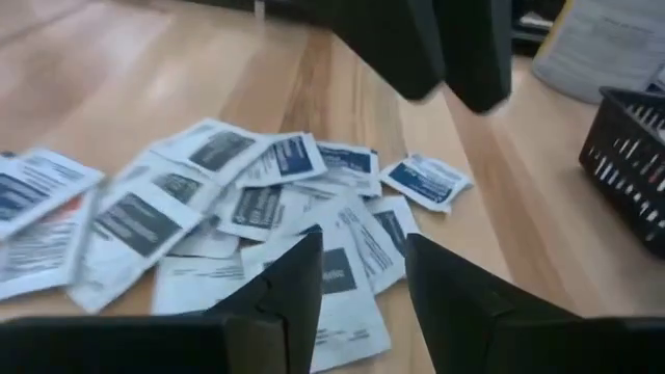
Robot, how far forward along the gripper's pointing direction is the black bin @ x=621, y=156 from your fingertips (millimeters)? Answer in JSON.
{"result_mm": 104}
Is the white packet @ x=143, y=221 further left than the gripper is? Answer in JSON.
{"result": true}
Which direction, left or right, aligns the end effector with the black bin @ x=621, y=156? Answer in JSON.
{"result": "right"}
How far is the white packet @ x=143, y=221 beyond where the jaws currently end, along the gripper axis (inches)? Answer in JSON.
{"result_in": 1.7}
